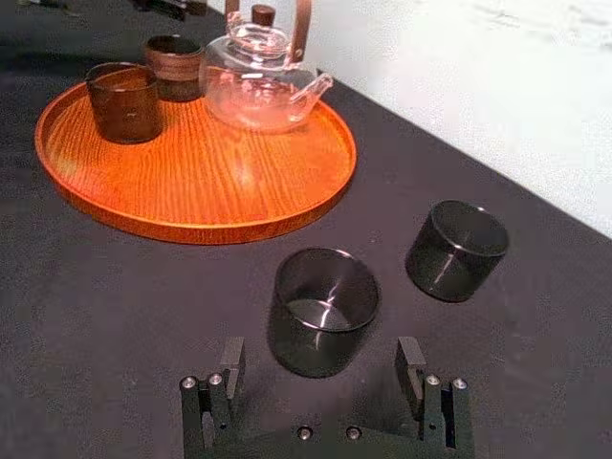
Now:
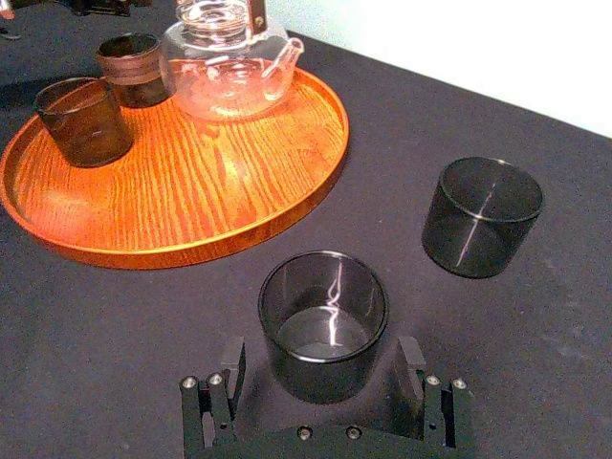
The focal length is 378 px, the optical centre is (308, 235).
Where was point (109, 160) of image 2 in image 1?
[138, 140]
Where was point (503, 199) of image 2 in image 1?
[479, 237]
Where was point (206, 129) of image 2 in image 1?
[229, 133]
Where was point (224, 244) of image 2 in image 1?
[237, 232]
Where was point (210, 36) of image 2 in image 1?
[252, 55]
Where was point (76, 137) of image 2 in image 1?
[112, 113]
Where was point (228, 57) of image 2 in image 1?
[262, 76]
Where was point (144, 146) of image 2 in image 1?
[172, 135]
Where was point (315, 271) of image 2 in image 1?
[323, 264]
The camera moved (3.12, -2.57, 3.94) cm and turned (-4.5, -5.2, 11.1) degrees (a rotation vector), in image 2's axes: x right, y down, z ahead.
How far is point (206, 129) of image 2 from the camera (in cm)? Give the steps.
Same point in image 1: (229, 133)
Lens distortion: small
Without the rotation = (229, 133) rotated by (4.5, 5.2, -11.1) degrees = (242, 117)
Disparity in x = 242 − 206 = 36 px
Pixels from centre = 242 − 308 = -66 px
Depth = (focal length × move right − pixels from centre × move ahead) ÷ disparity = (378 × 3.12 − (-66) × 3.94) ÷ 36 = (1179.36 − (-260.04)) ÷ 36 = 1439.4 ÷ 36 = 40.0 cm
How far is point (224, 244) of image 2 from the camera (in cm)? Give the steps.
Same point in image 1: (237, 232)
Lens distortion: small
Without the rotation = (237, 232) rotated by (4.5, 5.2, -11.1) degrees = (270, 213)
Disparity in x = 270 − 224 = 46 px
Pixels from centre = 270 − 308 = -38 px
Depth = (focal length × move right − pixels from centre × move ahead) ÷ disparity = (378 × 3.12 − (-38) × 3.94) ÷ 46 = (1179.36 − (-149.72)) ÷ 46 = 1329.08 ÷ 46 = 28.9 cm
